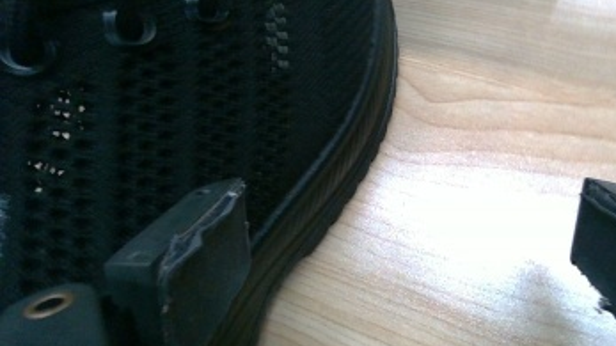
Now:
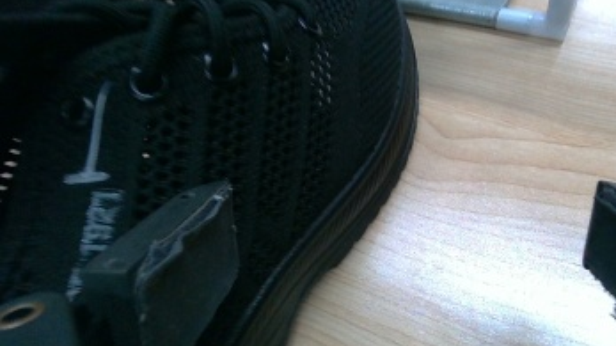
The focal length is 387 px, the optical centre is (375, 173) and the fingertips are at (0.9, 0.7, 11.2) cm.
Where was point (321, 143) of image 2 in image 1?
[277, 117]
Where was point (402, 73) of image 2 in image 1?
[376, 28]
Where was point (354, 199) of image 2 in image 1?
[323, 180]
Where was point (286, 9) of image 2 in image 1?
out of view
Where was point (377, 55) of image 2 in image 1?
[343, 7]
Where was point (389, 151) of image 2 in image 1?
[363, 121]
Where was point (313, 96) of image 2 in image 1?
[262, 61]
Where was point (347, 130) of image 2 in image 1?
[309, 100]
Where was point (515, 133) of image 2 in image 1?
[509, 94]
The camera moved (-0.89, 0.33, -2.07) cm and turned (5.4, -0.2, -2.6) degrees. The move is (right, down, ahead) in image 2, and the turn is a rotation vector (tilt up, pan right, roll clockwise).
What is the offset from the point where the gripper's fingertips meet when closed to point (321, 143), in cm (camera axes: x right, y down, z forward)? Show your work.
In image 1: (277, 117)
Lens distortion: small
Corrected for the turn = (277, 117) rotated by (-5.4, 0.2, 2.6) degrees = (281, 150)
Shift in x = 281 - 321 = -40 px
Pixels from centre = 281 - 375 = -94 px
Depth = (focal length * move right - pixels from centre * move ahead) / shift = (387 * (-0.89) - (-94) * (-2.07)) / (-40) = (-344.43 - 194.58) / (-40) = -539.01 / (-40) = 13.5 cm
Right of the camera = (x - centre x) * depth / focal length = (321 - 375) * 13.5 / 387 = -1.9 cm
Down from the camera = (y - centre y) * depth / focal length = (143 - 173) * 13.5 / 387 = -1.0 cm
Offset = (right, down, depth) - fingertips = (-1.9, -1.0, 13.5) - (0.9, 0.7, 11.2) = (-2.8, -1.7, 2.3) cm
Would closing now pinch that exact spot? no
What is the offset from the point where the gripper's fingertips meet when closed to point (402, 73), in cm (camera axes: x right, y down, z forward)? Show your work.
In image 1: (376, 28)
Lens distortion: small
Corrected for the turn = (376, 28) rotated by (-5.4, 0.2, 2.6) degrees = (383, 68)
Shift in x = 383 - 402 = -19 px
Pixels from centre = 383 - 375 = 8 px
Depth = (focal length * move right - pixels from centre * move ahead) / shift = (387 * (-0.89) - 8 * (-2.07)) / (-19) = (-344.43 - (-16.56)) / (-19) = -327.87 / (-19) = 17.3 cm
Right of the camera = (x - centre x) * depth / focal length = (402 - 375) * 17.3 / 387 = 1.2 cm
Down from the camera = (y - centre y) * depth / focal length = (73 - 173) * 17.3 / 387 = -4.5 cm
Offset = (right, down, depth) - fingertips = (1.2, -4.5, 17.3) - (0.9, 0.7, 11.2) = (0.3, -5.2, 6.1) cm
Would closing now pinch that exact spot? no
